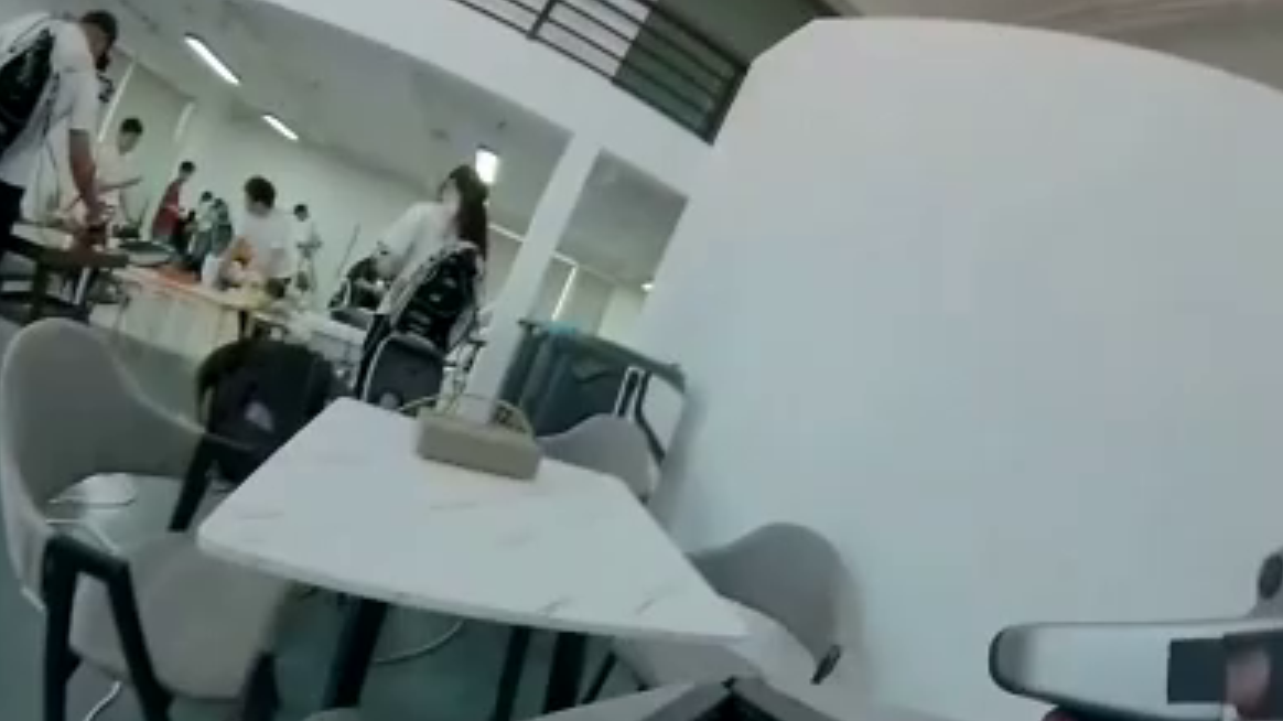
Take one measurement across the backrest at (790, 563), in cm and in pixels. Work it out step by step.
Real size ≈ 26.2 cm
Endpoints: (761, 609), (811, 531)
Size in pixels = √((811 - 761)² + (609 - 531)²) = 93 px
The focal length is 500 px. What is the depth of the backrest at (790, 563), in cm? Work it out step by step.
Depth = focal length · real size / size in pixels = 500 · 26.2 / 93 = 140.9 cm
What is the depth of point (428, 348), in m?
1.823
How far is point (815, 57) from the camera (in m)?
2.694
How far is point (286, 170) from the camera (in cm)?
391.1
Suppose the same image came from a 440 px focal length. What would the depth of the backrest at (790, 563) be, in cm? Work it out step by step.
Depth = focal length · real size / size in pixels = 440 · 26.2 / 93 = 124.0 cm
